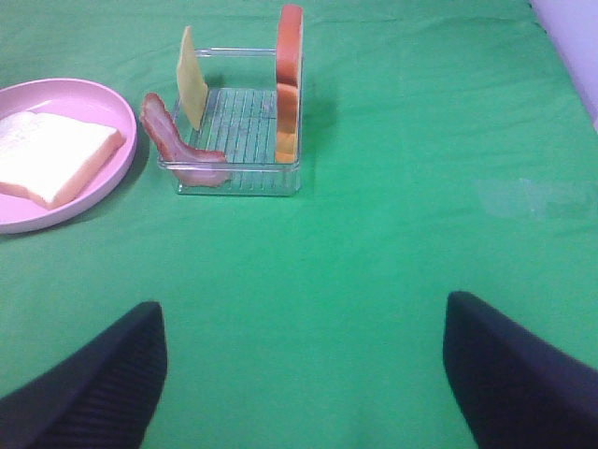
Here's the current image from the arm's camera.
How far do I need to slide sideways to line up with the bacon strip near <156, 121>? Left 12.4 cm.
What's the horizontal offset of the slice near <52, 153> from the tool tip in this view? Left 23.8 cm.
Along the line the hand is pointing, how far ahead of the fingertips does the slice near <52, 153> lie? Roughly 36.2 cm.
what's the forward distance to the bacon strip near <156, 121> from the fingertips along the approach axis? Roughly 33.2 cm.
